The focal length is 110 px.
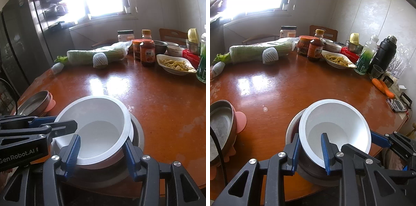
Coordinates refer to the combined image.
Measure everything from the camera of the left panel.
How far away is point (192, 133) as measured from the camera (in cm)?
15.6

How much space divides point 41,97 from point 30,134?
0.273 m

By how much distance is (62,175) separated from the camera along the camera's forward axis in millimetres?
60

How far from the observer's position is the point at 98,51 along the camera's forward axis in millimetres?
434

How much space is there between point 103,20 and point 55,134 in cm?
149.0

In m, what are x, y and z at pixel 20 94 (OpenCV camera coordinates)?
(-1.327, -0.168, 1.344)

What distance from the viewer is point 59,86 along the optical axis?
39.8 cm

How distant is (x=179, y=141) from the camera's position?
15.4 centimetres

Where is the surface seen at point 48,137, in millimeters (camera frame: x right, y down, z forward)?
(-52, 32, 89)

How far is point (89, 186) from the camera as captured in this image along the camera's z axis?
0.325 ft

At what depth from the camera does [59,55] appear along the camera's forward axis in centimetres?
106.8

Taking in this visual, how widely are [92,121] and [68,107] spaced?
4.8 centimetres

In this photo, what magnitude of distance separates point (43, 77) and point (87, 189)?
23.51 inches

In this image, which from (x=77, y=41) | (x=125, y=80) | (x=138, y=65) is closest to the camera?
(x=125, y=80)

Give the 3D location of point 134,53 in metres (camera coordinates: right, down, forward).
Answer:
(0.147, -0.234, 0.454)

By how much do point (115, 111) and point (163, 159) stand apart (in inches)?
4.59

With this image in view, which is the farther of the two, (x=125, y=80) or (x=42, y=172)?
(x=125, y=80)

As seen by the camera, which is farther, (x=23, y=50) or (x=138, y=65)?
(x=23, y=50)

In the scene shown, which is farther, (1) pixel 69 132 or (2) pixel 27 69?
(2) pixel 27 69

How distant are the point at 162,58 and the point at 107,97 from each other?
1.292 ft

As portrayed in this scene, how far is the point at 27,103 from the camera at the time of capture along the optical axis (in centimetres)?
30.6

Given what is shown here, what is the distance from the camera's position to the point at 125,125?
0.114 meters

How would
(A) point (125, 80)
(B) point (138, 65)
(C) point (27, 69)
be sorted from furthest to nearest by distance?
1. (C) point (27, 69)
2. (B) point (138, 65)
3. (A) point (125, 80)
